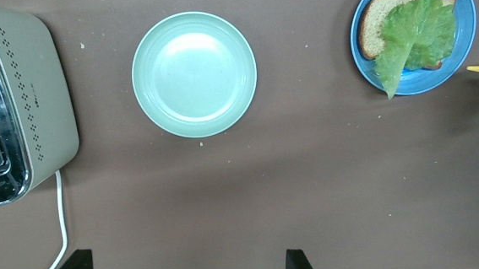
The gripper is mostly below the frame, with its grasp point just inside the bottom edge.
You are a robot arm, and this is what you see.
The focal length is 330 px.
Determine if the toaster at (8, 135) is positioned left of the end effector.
yes

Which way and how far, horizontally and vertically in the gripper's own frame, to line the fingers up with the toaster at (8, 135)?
Go 225 mm left and 40 mm up.

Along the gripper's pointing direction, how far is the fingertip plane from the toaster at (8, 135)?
216 mm from the fingertips.

